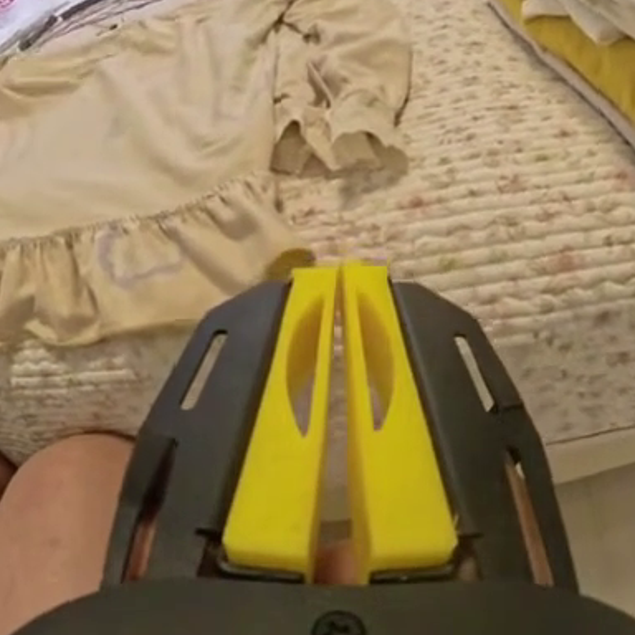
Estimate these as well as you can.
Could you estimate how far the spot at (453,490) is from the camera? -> Approx. 6.8 centimetres
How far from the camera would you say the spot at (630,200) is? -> Approx. 24.3 centimetres
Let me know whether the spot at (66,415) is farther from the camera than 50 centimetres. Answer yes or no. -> No
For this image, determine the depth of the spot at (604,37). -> Approx. 24.1 centimetres
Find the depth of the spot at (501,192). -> Approx. 26.8 centimetres
